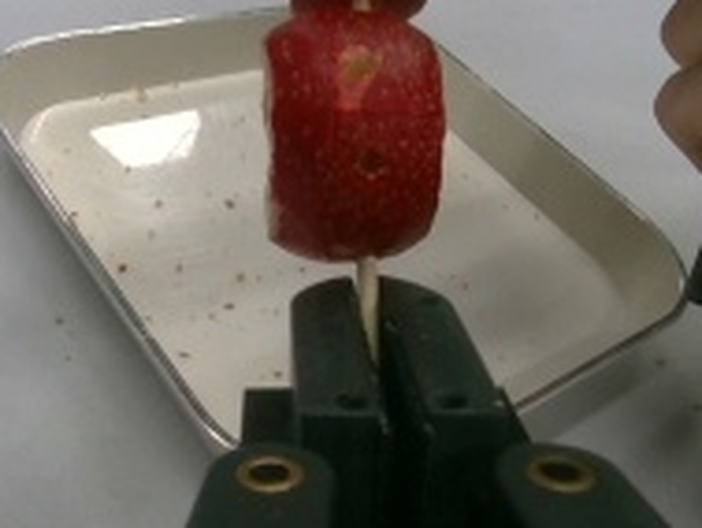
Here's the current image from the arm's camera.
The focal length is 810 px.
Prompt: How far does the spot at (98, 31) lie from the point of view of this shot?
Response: It's 22.0 cm away.

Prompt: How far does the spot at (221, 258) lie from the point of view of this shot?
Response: It's 19.6 cm away.

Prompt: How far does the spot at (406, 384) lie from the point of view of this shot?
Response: It's 8.2 cm away.

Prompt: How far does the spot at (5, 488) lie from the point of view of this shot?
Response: It's 14.0 cm away.

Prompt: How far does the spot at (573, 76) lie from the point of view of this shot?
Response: It's 33.6 cm away.

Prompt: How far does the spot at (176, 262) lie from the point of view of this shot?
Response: It's 19.1 cm away.

